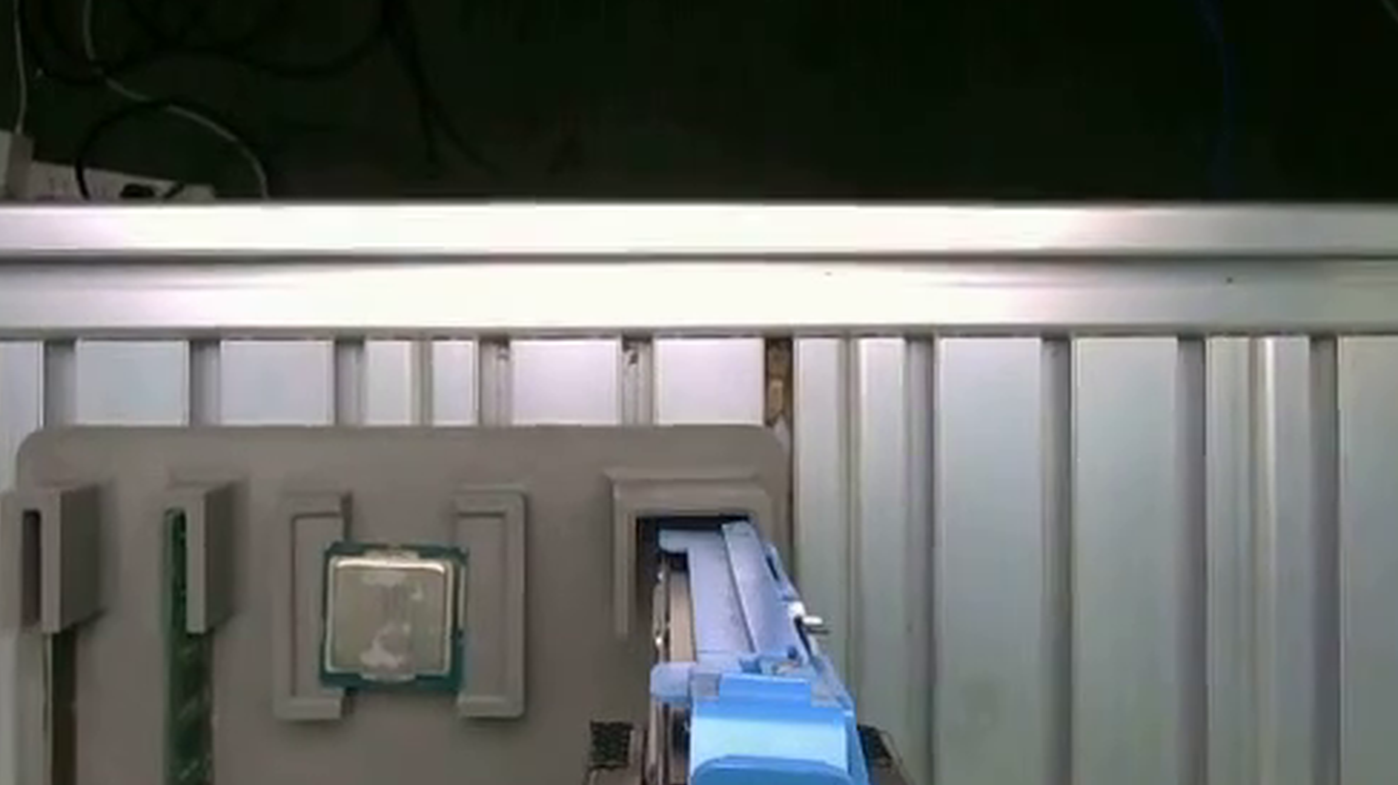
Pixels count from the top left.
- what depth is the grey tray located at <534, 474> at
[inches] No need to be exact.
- I'd estimate 12in.
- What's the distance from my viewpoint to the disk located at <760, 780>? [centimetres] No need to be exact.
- It's 12cm away.
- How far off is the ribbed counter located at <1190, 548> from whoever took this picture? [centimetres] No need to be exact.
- About 33cm from the camera.
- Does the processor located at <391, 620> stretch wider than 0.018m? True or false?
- True.
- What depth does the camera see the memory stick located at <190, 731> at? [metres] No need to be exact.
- The depth is 0.29m.
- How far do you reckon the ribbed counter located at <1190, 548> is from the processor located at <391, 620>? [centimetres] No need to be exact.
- 23cm or so.
